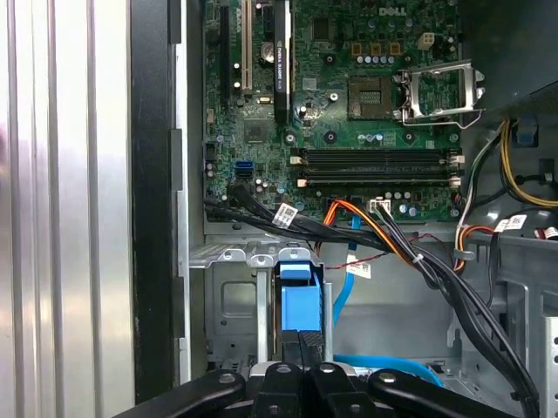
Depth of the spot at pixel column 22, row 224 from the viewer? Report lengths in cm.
Approximately 34.7 cm.
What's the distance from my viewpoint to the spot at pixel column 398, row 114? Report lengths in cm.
Approximately 32.8 cm.
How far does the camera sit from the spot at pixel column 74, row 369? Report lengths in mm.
Approximately 348 mm.
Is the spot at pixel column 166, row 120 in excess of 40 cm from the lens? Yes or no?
No.
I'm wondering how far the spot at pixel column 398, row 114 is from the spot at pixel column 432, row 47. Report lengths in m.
Approximately 0.073 m.
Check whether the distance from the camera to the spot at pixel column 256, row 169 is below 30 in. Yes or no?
Yes.
